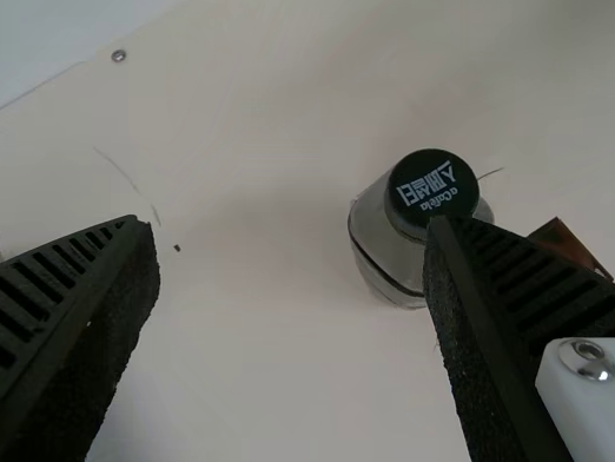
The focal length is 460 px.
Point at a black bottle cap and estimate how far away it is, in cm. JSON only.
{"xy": [430, 184], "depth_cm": 19.6}
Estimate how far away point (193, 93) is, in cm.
42.1
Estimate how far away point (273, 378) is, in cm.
32.9
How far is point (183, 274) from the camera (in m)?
0.362
